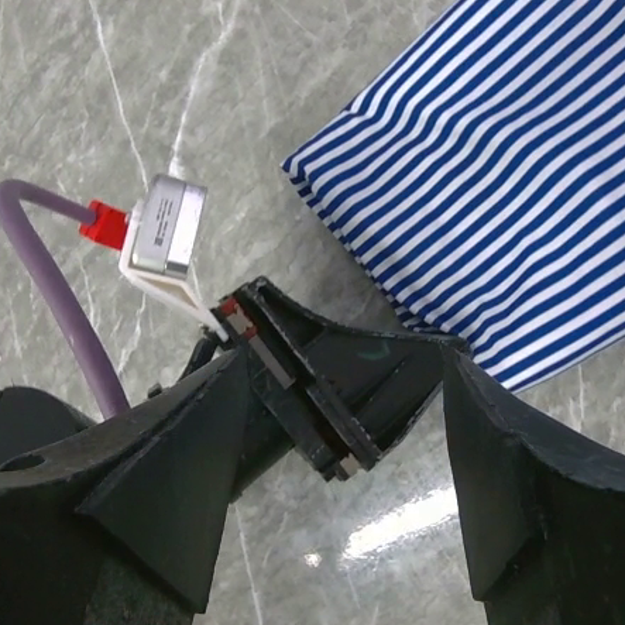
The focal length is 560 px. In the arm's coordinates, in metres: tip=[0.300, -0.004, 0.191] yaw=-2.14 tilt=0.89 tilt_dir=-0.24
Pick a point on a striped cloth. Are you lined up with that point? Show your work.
Striped cloth: pixel (572, 158)
Spot straight below the gripper: (472, 313)
Offset right in the image ≈ 0.053 m
Offset up in the image ≈ 0.082 m
Image right, in the arm's axes = (cos(yaw), sin(yaw)) = (cos(-2.14), sin(-2.14)) = (-0.539, -0.842)
Image up, in the arm's axes = (-sin(yaw), cos(yaw)) = (0.842, -0.539)
Move = offset right * image right + offset up * image up = 0.053 * (-0.539, -0.842) + 0.082 * (0.842, -0.539) = (0.040, -0.089) m
New position = tip + move = (0.300, -0.004) + (0.040, -0.089) = (0.340, -0.093) m
Length of the move = sqrt(0.040^2 + (-0.089)^2) = 0.098 m
Lined up (within 0.02 m)? 0.098 >= 0.02, so no
